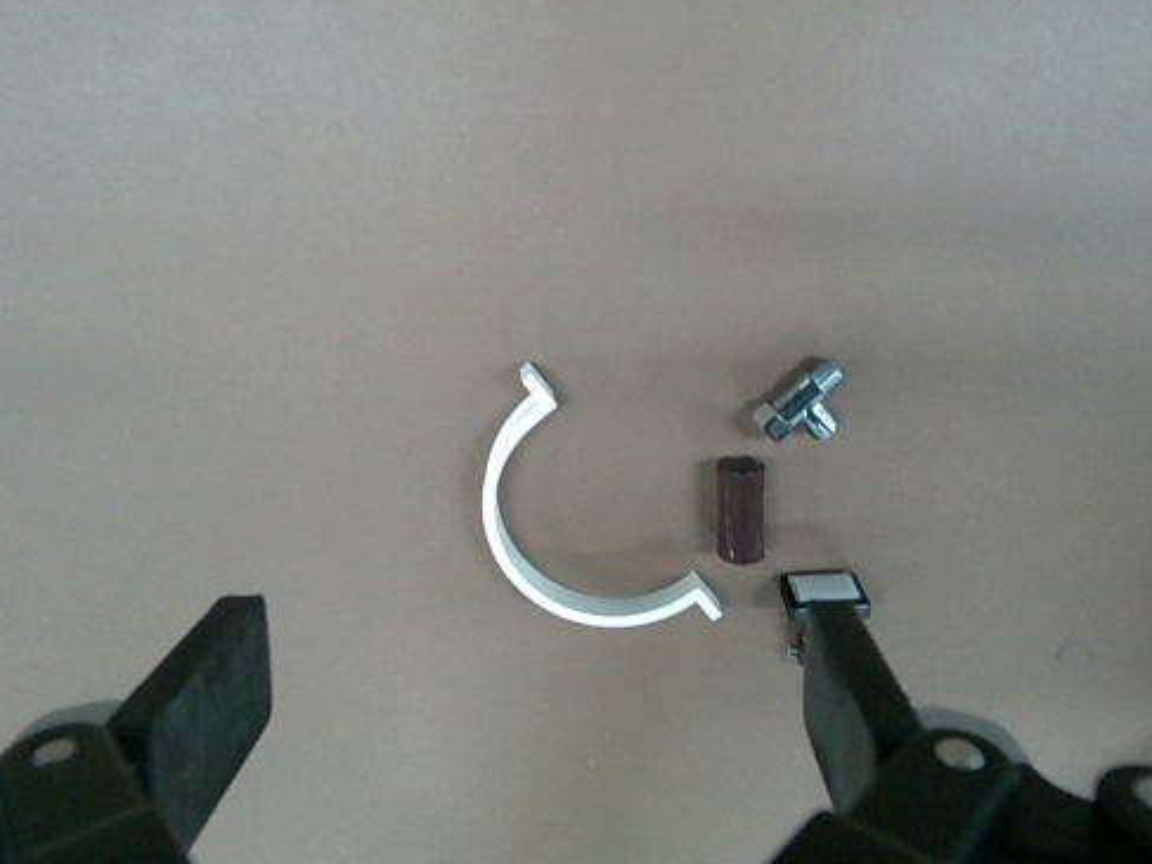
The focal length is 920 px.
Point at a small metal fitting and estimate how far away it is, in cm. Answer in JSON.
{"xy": [793, 408], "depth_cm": 55.3}
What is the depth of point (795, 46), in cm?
53.1
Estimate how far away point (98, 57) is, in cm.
51.4
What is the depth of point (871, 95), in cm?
53.9
